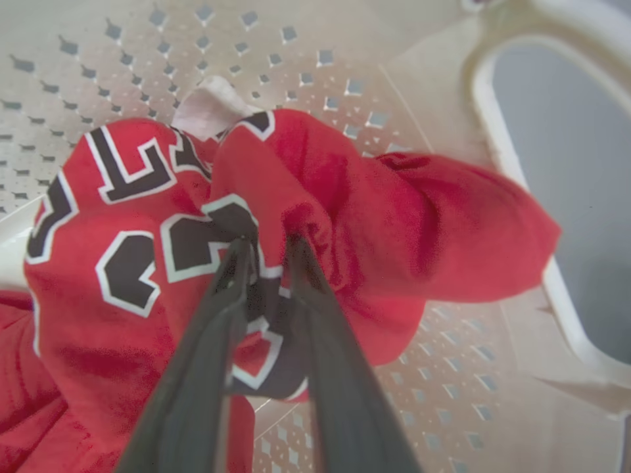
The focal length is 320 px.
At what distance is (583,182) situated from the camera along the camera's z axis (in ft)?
1.044

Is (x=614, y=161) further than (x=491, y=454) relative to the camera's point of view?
Yes

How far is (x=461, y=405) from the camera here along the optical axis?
15.9cm

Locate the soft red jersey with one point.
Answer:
[121,263]

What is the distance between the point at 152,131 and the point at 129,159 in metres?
0.015

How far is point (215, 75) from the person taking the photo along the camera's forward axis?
13.1cm

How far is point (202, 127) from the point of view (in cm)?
16.6

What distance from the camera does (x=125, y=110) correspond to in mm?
127

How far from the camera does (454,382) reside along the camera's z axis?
0.163 metres

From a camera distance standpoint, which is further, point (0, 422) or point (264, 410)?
point (264, 410)

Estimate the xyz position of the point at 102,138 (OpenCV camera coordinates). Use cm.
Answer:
(-8.9, -4.1, 12.5)

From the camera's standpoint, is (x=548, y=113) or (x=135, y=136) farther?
(x=548, y=113)

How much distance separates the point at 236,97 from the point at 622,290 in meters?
0.425

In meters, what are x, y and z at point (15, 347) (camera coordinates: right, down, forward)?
(-0.138, 0.052, 0.133)

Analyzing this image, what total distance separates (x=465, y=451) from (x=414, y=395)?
0.034 meters

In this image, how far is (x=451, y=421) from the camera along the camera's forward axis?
0.527 feet

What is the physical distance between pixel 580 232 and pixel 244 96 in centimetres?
33.6

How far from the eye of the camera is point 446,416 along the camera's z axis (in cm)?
16.3
